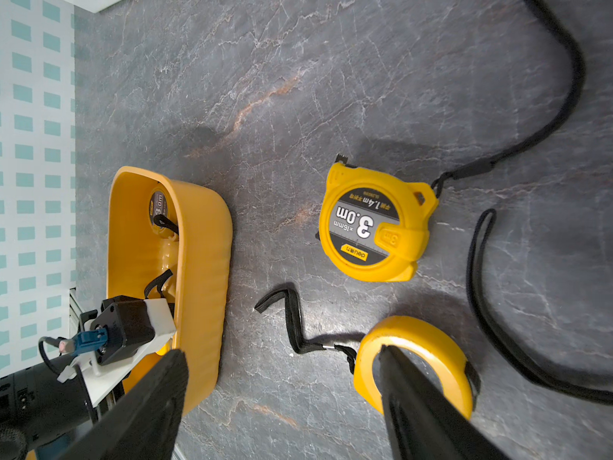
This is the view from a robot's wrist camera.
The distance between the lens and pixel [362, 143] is 0.180 metres.
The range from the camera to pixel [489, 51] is 0.140 metres.
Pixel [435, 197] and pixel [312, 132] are 0.104 metres apart.
